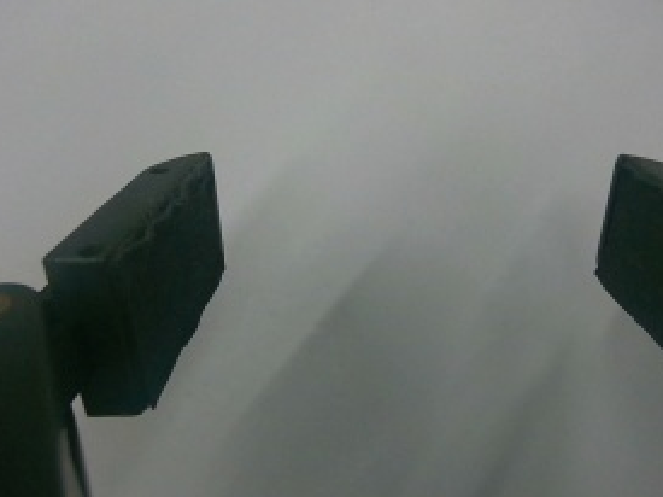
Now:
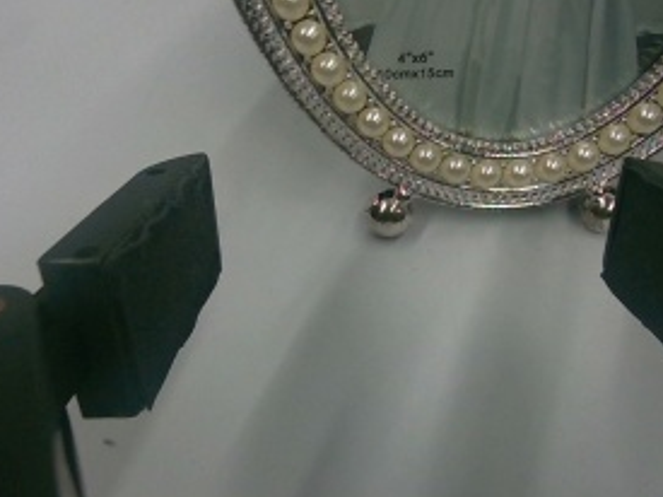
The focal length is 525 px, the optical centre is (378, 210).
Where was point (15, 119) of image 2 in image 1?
out of view
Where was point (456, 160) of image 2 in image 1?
out of view
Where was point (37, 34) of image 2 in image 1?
out of view
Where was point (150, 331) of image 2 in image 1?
on the gripper
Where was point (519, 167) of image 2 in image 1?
out of view
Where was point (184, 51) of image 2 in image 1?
out of view
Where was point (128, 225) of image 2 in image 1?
on the gripper
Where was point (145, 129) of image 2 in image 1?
out of view
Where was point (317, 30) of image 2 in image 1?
out of view
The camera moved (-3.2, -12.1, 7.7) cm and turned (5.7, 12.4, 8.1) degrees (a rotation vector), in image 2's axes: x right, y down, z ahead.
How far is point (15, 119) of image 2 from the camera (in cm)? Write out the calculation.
Match in image 1: out of view, so can't triangulate
Depth ≈ 16.6 cm
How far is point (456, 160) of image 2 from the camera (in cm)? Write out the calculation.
Match in image 1: out of view, so can't triangulate
Depth ≈ 11.8 cm
